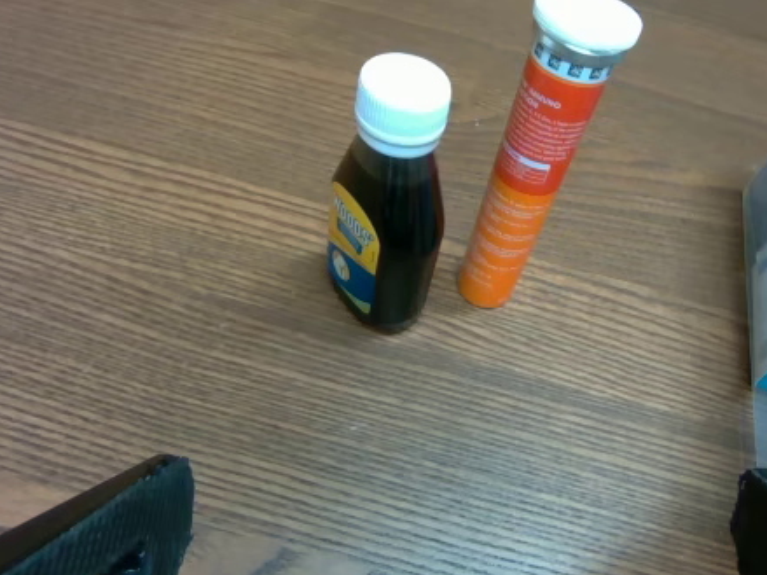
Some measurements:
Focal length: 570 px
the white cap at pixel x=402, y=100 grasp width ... 0.03 meters
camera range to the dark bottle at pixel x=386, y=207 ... 0.20 meters
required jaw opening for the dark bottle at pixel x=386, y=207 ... 0.04 meters
